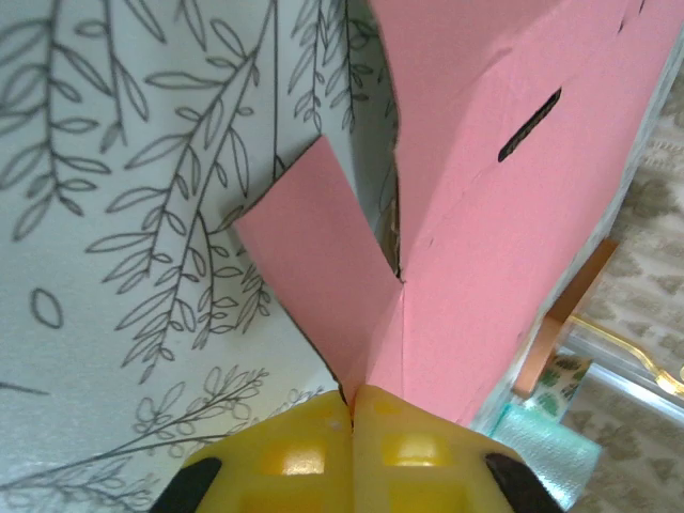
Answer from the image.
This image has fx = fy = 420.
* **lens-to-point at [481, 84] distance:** 94mm
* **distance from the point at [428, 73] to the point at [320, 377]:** 72mm
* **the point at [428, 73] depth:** 76mm
